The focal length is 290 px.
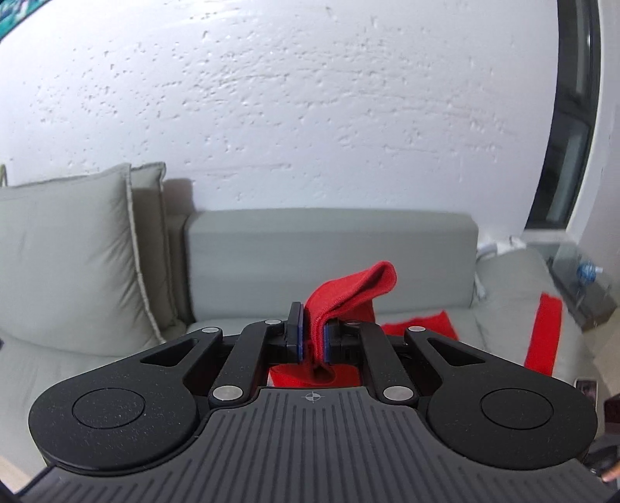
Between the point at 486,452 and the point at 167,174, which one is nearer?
the point at 486,452

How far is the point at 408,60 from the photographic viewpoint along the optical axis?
62.3 centimetres

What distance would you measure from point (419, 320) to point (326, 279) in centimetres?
28.8

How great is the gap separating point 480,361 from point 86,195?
2.270 feet

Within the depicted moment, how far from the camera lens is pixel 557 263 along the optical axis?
907mm

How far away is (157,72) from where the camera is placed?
58.2cm

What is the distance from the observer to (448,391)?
0.059m

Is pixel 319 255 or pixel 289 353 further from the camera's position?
pixel 319 255

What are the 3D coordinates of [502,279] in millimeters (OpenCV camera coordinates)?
(585, 117, 769)

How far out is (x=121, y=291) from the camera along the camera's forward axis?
1.717 feet

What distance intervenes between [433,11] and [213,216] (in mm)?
855

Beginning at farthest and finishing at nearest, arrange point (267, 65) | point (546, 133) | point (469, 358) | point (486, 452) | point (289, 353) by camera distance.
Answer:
1. point (546, 133)
2. point (267, 65)
3. point (289, 353)
4. point (469, 358)
5. point (486, 452)

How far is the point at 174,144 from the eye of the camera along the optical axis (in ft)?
2.297

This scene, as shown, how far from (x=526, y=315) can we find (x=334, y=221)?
624 mm

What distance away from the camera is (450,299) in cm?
79.4

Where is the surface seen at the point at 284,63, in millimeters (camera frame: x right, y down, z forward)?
(-78, -445, 616)

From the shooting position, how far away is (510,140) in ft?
2.457

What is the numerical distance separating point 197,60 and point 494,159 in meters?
0.924

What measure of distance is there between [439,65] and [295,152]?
1.557 ft

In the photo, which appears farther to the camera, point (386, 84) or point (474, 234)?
point (474, 234)

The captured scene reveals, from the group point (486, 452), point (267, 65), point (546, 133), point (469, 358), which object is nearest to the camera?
point (486, 452)

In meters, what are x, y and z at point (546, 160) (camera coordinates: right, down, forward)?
(1.017, -0.361, 0.932)

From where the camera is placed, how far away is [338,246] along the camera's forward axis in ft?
2.482
